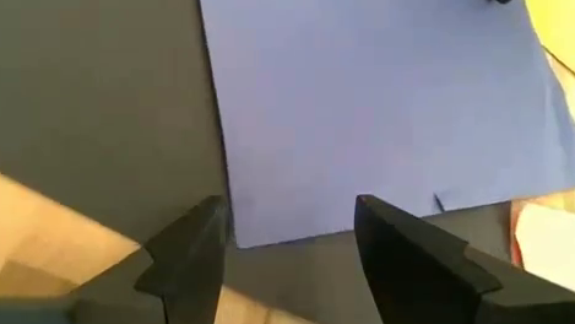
[INFO] camera range gap the spot at pixel column 305, row 115 over the spot at pixel column 43, row 271: 5 cm
[INFO] lens-to-spot at pixel column 172, row 276 distance: 6 cm
[INFO] the spot at pixel column 173, row 167 vs the spot at pixel column 504, row 247 nearer: The spot at pixel column 173, row 167
